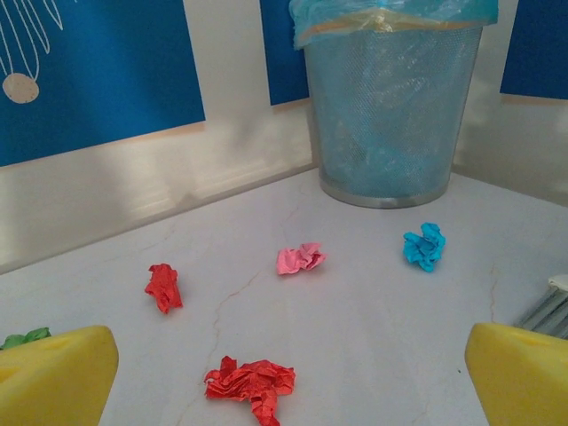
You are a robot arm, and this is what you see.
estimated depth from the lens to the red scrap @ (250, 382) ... 26.3 cm
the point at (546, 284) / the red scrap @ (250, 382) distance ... 31.0 cm
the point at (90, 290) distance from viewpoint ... 40.9 cm
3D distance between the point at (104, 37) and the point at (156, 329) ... 38.1 cm
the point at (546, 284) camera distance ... 35.2 cm
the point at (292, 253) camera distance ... 40.7 cm
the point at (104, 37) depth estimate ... 45.6 cm
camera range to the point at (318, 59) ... 45.8 cm
